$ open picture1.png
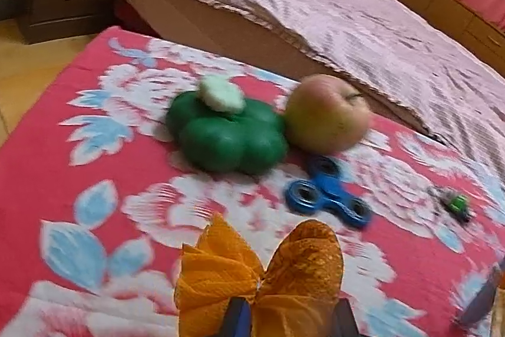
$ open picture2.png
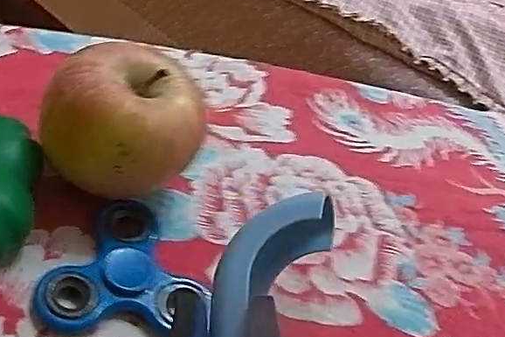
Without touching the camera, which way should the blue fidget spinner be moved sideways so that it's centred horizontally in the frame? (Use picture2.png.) right
